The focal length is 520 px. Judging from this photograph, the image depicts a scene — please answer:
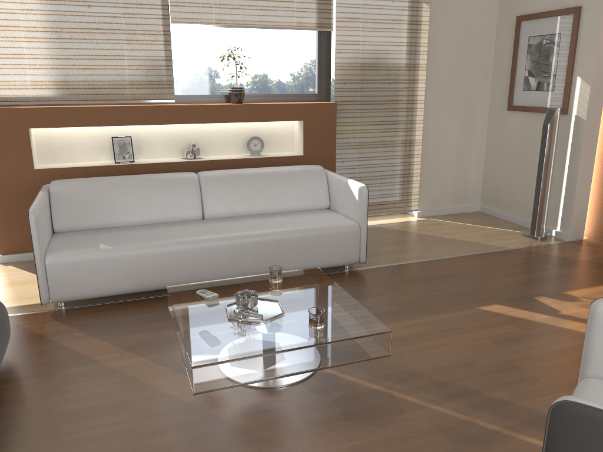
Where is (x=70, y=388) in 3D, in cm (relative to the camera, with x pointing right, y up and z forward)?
(-109, -76, 245)

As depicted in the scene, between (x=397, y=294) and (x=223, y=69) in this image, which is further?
(x=223, y=69)

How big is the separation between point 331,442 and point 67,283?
2.00 meters

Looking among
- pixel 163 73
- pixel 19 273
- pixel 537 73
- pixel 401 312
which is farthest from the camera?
pixel 537 73

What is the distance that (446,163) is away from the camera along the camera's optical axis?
5507 mm

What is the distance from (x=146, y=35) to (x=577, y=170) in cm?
381

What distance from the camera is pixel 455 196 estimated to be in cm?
565

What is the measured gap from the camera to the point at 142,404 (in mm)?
2328

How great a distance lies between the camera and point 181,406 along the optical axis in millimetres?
2315

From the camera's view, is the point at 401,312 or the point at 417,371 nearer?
the point at 417,371

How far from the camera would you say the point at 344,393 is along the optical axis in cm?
241

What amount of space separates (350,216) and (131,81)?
2085mm

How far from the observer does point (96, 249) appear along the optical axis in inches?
128

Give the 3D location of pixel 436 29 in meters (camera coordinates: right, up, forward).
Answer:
(1.31, 1.91, 5.08)

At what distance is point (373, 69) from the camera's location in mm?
4936

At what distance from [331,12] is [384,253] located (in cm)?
220

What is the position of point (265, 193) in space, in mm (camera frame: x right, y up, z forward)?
(-288, 255, 4146)

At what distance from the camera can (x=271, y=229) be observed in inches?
144

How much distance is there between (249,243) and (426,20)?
296 cm

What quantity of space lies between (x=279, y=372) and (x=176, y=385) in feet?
1.91

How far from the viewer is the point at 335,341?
2271 millimetres

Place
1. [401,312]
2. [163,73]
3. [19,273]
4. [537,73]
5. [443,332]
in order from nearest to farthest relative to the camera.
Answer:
[443,332]
[401,312]
[19,273]
[163,73]
[537,73]

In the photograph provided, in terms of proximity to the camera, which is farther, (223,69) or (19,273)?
(223,69)
